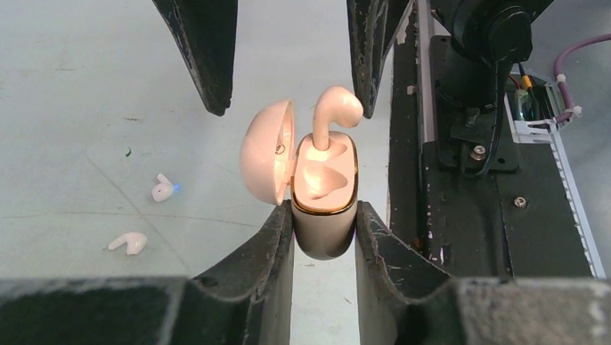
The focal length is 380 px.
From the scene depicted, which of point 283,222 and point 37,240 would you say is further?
point 37,240

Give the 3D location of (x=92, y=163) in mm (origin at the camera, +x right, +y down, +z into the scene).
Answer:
(-203, -9, 381)

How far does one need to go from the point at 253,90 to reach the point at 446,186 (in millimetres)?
231

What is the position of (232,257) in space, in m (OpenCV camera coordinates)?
(-0.017, 0.020, 0.093)

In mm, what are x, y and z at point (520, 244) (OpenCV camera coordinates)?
(167, 56, 285)

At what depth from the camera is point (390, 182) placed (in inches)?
13.60

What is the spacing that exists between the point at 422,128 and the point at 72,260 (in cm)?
32.8

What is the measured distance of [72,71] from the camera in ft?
1.558

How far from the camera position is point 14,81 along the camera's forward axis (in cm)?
47.2

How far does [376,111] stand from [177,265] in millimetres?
236

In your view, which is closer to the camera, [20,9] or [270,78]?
[270,78]

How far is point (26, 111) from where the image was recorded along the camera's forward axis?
436mm

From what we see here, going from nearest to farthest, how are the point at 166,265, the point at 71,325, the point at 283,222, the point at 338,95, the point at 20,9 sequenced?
the point at 71,325 → the point at 283,222 → the point at 338,95 → the point at 166,265 → the point at 20,9

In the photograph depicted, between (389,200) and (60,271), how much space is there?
0.890 feet

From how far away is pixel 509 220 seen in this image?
0.974ft

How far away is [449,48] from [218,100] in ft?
0.830

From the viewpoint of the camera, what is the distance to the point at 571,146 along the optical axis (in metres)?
0.341

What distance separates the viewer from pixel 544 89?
1.263 feet

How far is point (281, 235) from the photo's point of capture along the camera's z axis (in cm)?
10.7

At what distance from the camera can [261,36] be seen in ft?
1.604

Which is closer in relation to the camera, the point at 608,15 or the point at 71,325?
the point at 71,325

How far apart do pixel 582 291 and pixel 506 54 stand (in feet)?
0.999

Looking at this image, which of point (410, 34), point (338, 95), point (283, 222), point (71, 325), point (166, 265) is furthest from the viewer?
point (410, 34)
